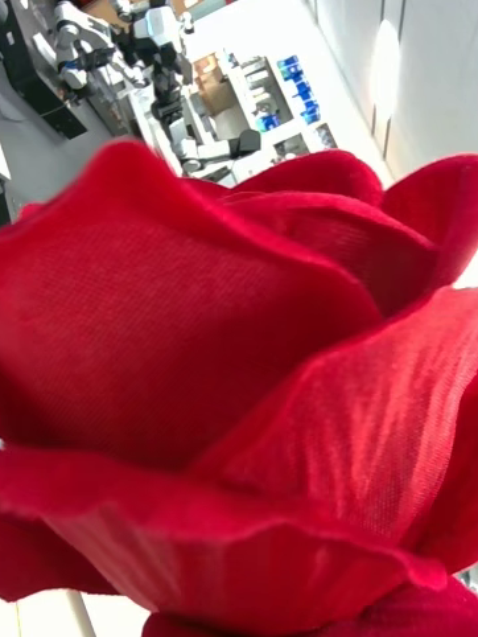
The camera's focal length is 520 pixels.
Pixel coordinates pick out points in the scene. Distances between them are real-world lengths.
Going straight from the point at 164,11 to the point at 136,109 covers 3.0 m.
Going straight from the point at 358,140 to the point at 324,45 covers 1.3 m.
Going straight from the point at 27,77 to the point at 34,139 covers 0.4 m.
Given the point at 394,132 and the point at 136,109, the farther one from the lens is the point at 136,109.
